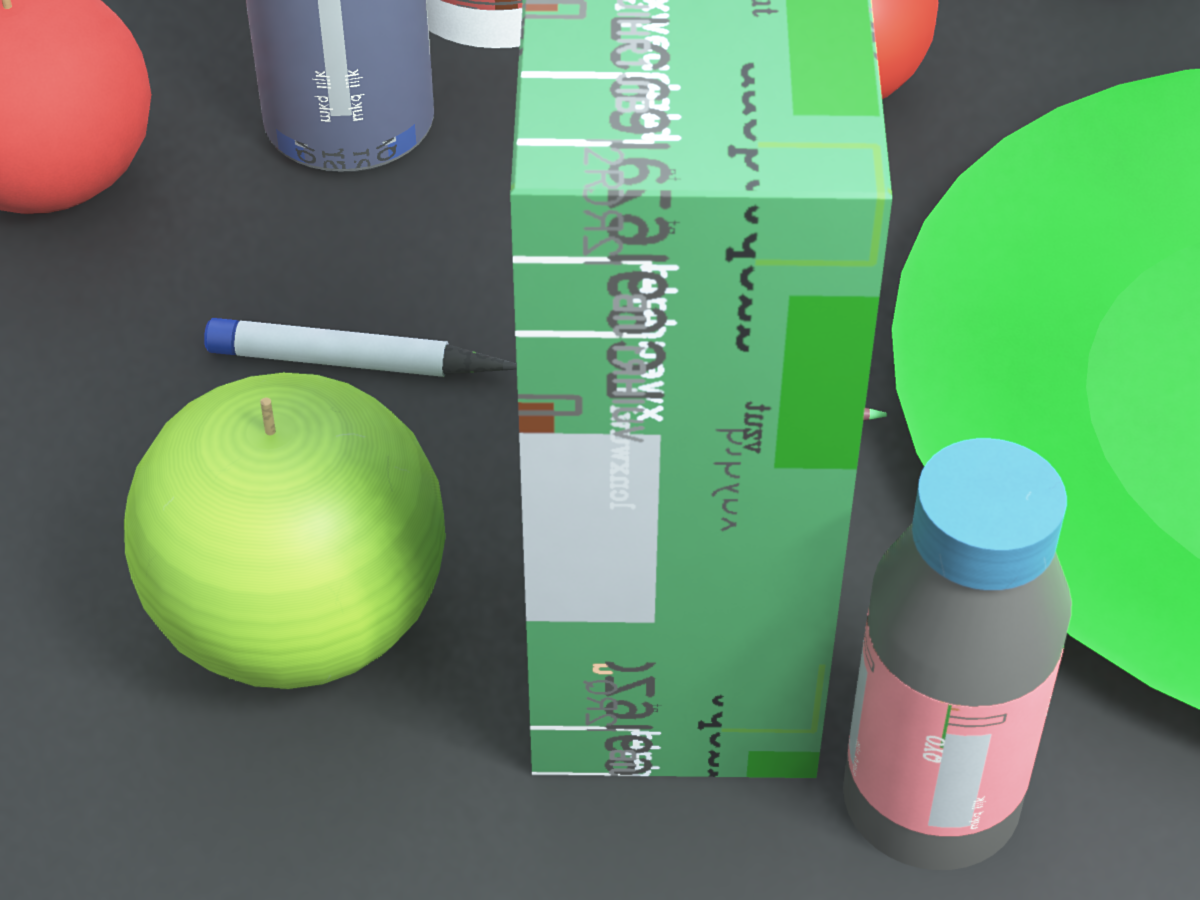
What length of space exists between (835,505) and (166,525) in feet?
0.518

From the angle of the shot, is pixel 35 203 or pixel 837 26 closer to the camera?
pixel 837 26

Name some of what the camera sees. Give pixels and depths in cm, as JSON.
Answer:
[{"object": "box", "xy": [691, 371], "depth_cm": 44.2}, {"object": "bottle", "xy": [959, 658], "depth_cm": 47.2}]

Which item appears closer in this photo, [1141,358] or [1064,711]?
[1064,711]

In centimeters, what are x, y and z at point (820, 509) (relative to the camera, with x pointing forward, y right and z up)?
(47.2, 4.6, -1.2)

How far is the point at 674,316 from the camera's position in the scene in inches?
16.95

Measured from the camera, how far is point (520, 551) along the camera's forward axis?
59.5cm

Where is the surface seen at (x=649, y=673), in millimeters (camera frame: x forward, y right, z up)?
(516, 11, -51)

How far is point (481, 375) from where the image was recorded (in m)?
0.637

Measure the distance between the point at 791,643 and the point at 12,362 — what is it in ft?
0.843

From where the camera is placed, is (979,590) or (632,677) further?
(632,677)

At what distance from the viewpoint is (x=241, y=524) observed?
0.516 metres

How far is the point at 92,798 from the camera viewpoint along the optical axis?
21.41 inches

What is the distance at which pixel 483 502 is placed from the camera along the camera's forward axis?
606 mm

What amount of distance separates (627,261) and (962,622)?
11.0 cm

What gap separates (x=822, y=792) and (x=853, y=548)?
0.252ft

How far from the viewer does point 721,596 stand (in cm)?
49.5

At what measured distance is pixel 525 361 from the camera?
440 millimetres
